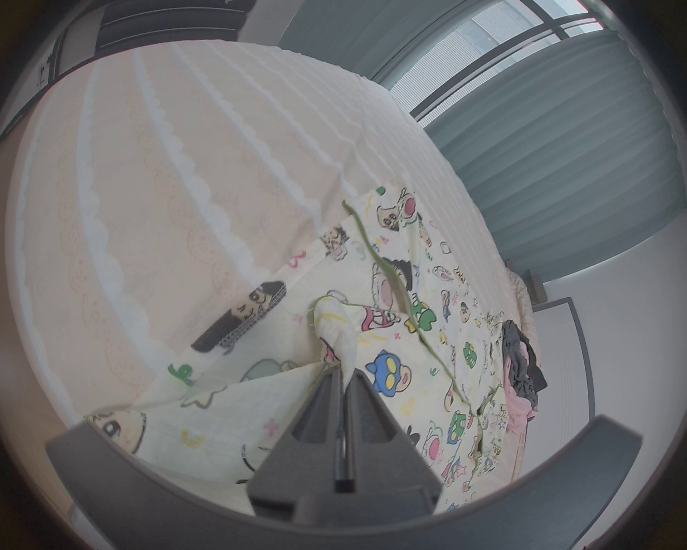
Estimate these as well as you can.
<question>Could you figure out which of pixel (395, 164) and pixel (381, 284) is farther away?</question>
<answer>pixel (395, 164)</answer>
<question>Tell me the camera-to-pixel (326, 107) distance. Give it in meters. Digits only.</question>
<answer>0.259</answer>
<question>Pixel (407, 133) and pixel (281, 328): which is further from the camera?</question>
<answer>pixel (407, 133)</answer>
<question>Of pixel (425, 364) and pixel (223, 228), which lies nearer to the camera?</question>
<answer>pixel (223, 228)</answer>
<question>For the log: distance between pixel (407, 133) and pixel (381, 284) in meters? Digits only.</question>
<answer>0.649</answer>
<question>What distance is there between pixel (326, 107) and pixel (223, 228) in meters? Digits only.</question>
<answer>0.307</answer>
